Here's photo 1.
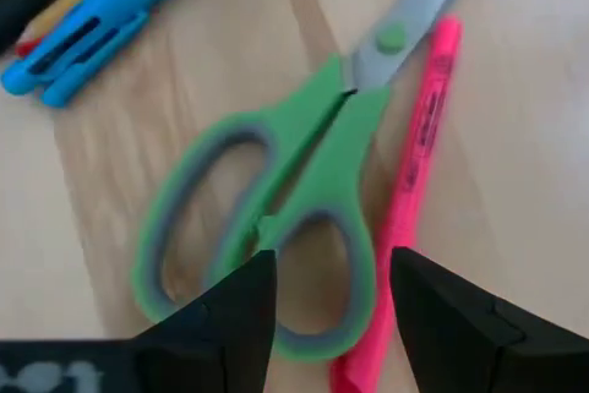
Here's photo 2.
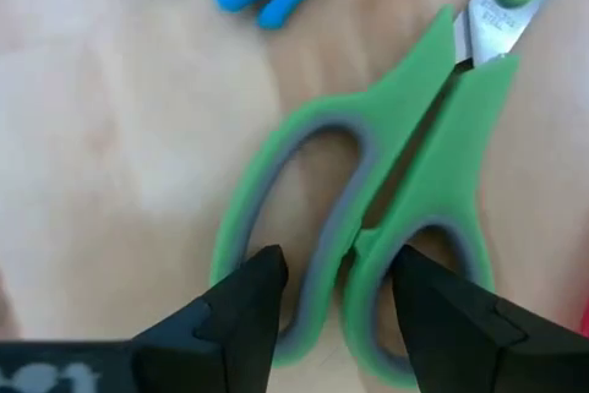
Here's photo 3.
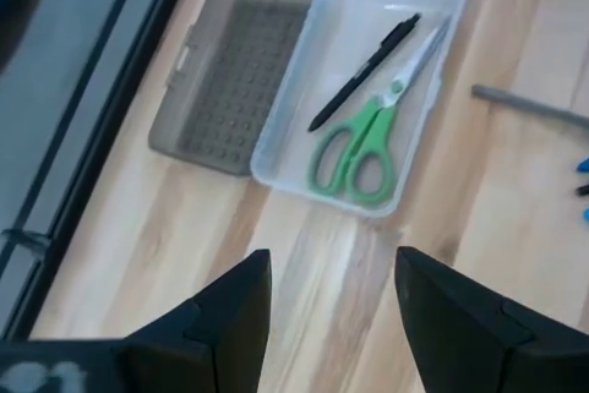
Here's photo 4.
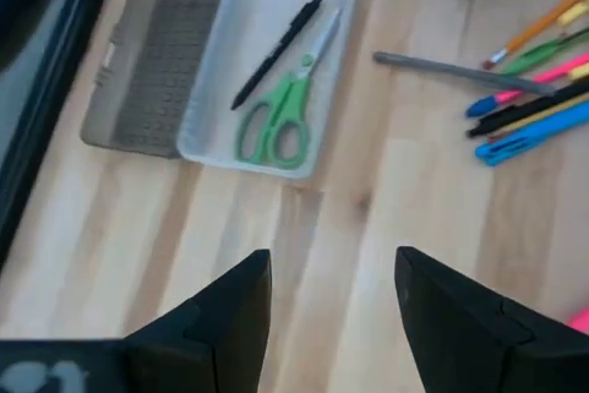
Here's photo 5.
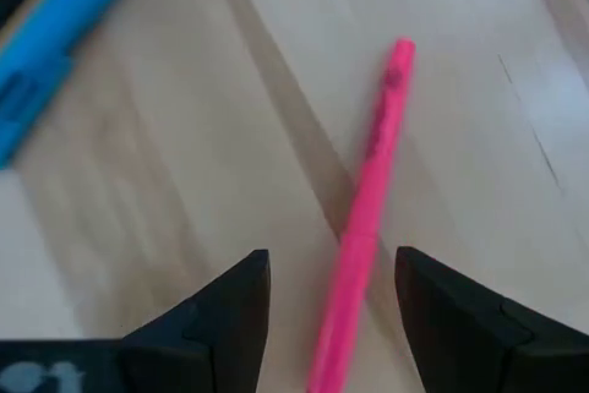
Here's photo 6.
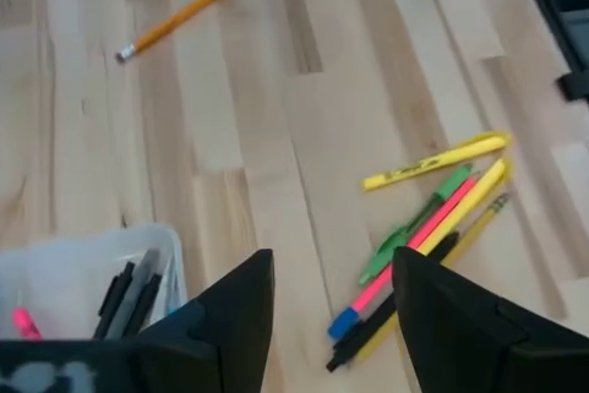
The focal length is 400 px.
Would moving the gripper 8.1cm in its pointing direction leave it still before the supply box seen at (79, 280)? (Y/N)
Y
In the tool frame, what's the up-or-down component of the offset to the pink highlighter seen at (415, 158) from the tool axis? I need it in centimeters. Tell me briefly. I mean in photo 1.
The pink highlighter seen at (415, 158) is 2.4cm up.
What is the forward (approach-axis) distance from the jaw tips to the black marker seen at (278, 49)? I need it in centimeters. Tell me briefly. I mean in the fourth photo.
Close to 31.9cm.
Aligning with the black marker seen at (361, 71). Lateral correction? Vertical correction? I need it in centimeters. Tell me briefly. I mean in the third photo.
Slide 4.4cm to the right and 4.1cm up.
